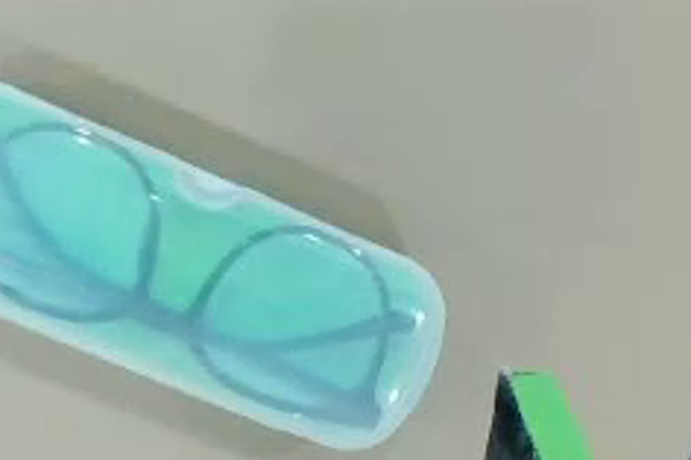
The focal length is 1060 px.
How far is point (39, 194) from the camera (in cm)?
28.4
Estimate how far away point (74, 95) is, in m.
0.307
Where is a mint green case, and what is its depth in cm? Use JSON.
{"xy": [168, 303], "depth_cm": 28.7}
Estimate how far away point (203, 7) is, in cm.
31.0
